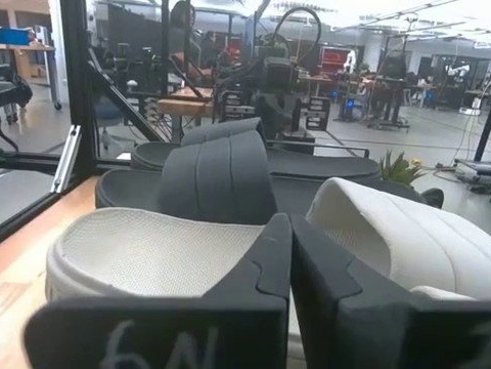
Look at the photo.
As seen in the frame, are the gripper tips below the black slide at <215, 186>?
yes
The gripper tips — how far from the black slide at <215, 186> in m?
0.132 meters
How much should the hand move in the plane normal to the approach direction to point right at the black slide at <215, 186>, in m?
0.040 meters left, 0.029 meters down
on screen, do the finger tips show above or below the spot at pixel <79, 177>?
below
